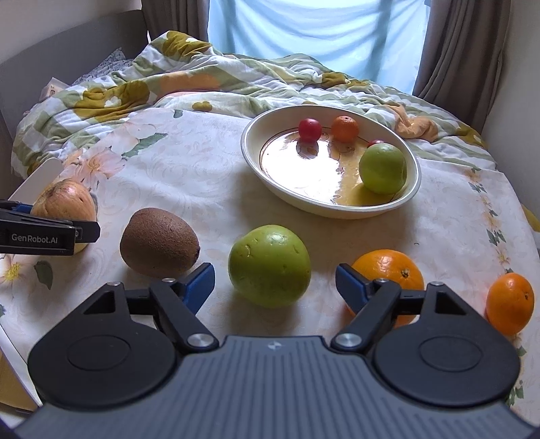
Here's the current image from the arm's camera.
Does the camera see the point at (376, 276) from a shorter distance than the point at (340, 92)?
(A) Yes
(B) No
A
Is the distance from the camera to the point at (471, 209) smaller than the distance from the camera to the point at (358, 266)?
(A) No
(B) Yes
A
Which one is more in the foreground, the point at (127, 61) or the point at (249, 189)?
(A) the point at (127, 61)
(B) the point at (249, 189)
B
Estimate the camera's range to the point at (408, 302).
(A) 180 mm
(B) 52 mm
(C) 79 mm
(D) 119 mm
C
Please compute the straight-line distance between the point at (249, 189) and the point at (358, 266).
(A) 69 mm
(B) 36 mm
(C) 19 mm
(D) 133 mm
D
